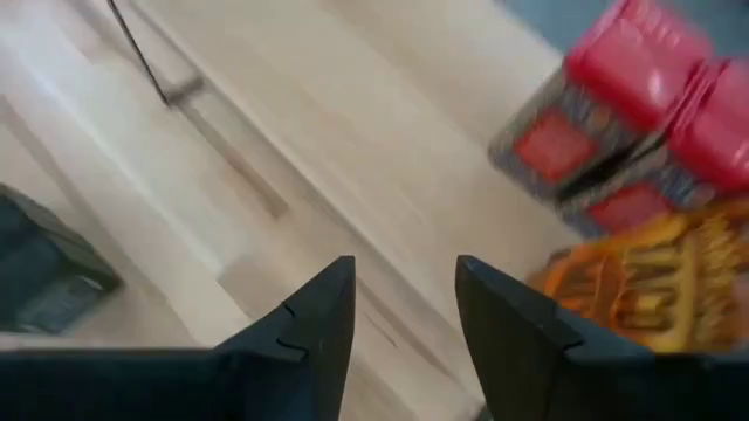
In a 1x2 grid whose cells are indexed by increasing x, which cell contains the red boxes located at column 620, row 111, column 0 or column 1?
column 1

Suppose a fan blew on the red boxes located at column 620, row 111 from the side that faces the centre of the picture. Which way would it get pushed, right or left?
right

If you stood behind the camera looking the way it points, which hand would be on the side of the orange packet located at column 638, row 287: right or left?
right

